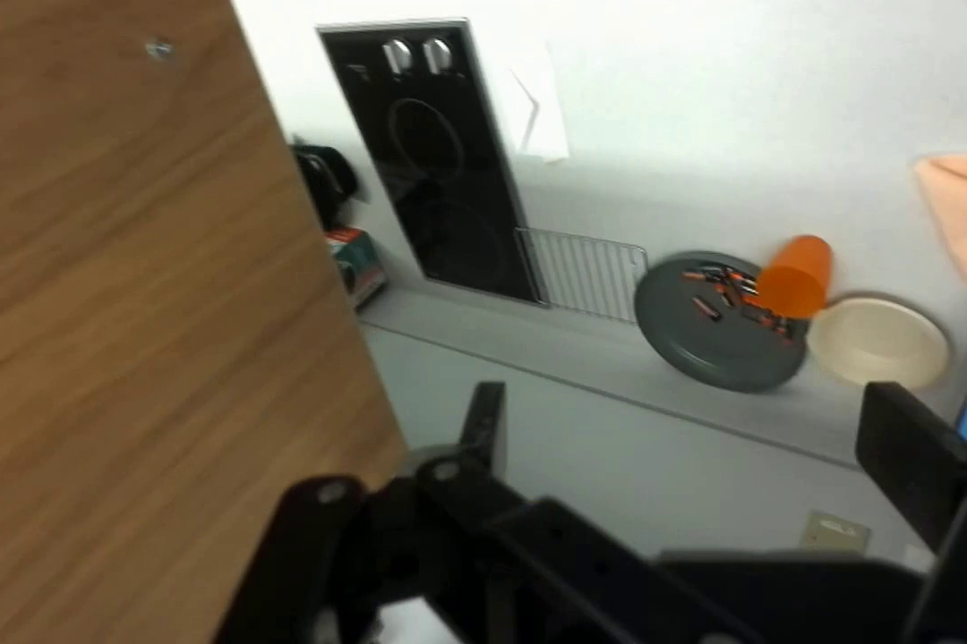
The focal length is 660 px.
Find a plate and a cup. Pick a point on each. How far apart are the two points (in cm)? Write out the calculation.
Plate: pixel (709, 354), depth ≈ 99.0 cm
Cup: pixel (793, 278), depth ≈ 74.2 cm
Difference in the image plane ≈ 10.4 cm
Depth difference = 99.0 − 74.2 = 24.8 cm
Distance = √(difference in the image plane² + depth difference²) = √(10.4² + 24.8²) = 26.9 cm
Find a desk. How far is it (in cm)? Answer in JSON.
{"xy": [717, 117], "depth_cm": 74.6}
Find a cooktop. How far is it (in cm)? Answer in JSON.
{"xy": [440, 171], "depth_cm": 107.1}
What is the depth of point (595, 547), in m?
0.089
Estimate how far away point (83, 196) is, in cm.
23.7
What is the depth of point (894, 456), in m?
0.143
